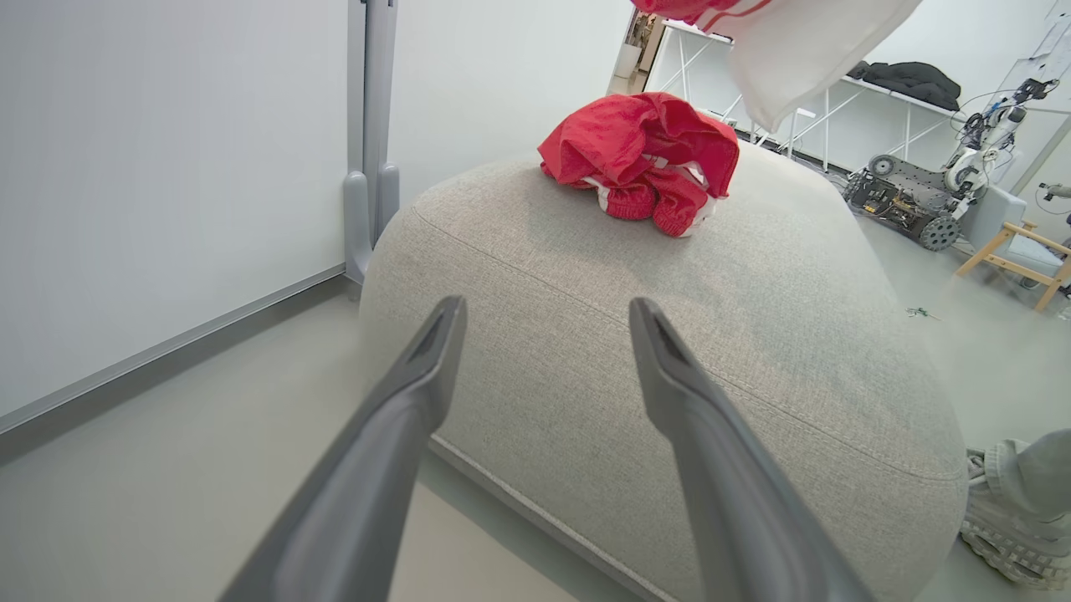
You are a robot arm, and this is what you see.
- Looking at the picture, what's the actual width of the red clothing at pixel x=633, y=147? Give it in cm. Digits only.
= 11.2
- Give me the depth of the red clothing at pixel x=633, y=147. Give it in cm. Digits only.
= 35.7
